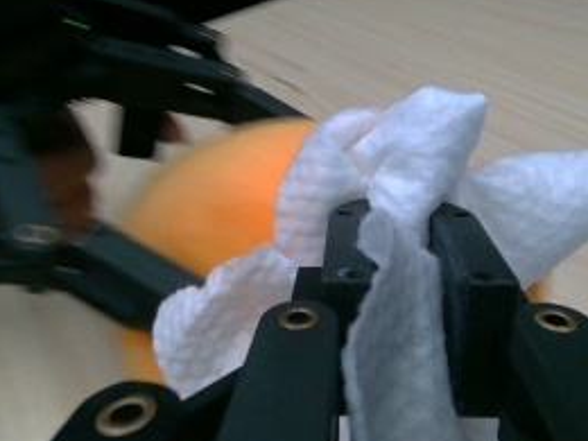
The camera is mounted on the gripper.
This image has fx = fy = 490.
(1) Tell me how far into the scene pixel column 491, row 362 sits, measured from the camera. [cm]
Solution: 7.2 centimeters.
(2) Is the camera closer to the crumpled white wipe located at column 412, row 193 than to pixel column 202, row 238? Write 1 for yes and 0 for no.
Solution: 1
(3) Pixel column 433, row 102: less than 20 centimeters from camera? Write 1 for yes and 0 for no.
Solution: 1
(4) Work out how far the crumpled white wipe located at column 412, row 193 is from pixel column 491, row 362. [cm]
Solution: Roughly 3.6 centimeters in a straight line.
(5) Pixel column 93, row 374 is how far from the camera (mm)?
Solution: Around 226 millimeters.
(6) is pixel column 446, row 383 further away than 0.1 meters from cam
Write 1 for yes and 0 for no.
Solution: 0
